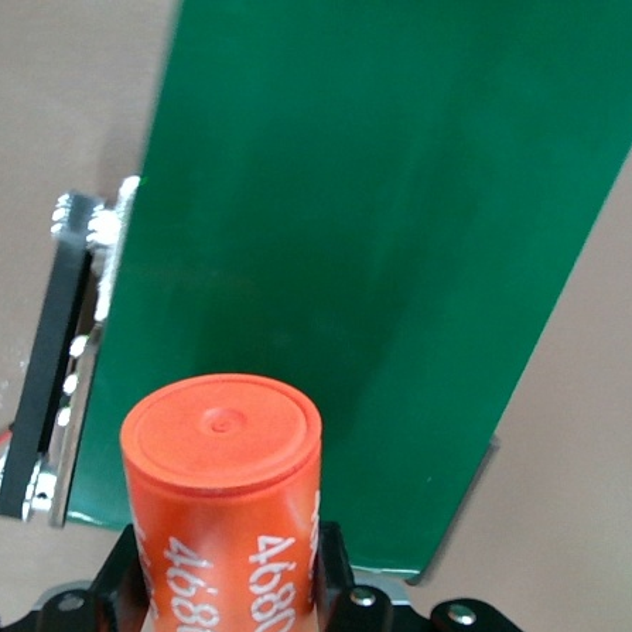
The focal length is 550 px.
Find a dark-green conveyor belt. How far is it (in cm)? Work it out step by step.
Pixel: (405, 212)
Edges: (134, 205), (557, 298)
Size in the image = √((557 − 134)² + (298 − 205)²) = 433 px
Real size ≈ 14.6 cm
Depth = focal length × real size ÷ size in the image = 550 × 14.6 ÷ 433 = 18.5 cm
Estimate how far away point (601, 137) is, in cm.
17.2
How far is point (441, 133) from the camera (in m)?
0.17
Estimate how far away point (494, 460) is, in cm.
30.0
